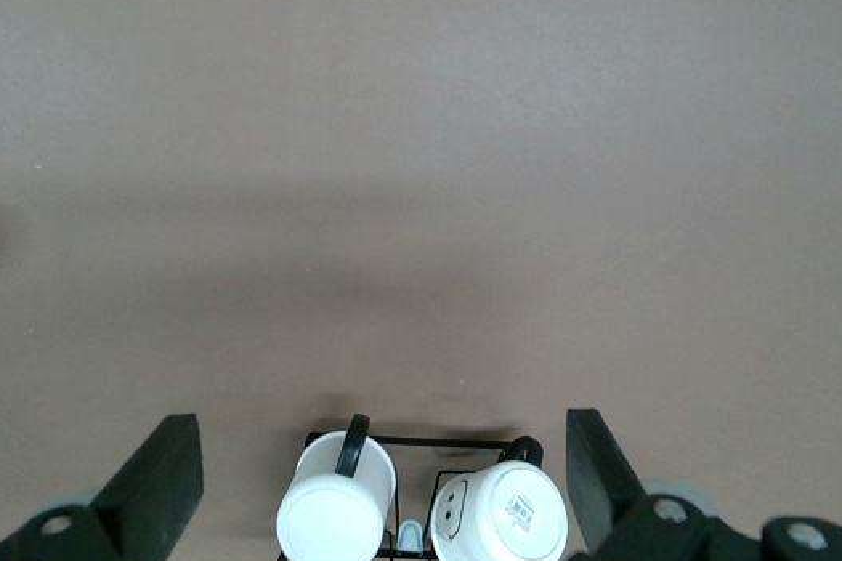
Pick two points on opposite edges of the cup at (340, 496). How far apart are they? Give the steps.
Real span: about 8.2 cm
Endpoints: (290, 484), (387, 508)
Apparent span = sqrt((387 - 290)^2 + (508 - 484)^2) = 100 px
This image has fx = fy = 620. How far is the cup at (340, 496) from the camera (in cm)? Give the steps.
Distance = focal length * real span / apparent span = 620 * 8.2 / 100 = 50.8 cm
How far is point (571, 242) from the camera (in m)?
0.612
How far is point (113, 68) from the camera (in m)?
0.603
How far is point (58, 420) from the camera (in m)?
0.649
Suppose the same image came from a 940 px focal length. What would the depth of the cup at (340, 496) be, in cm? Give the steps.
Distance = focal length * real span / apparent span = 940 * 8.2 / 100 = 77.1 cm
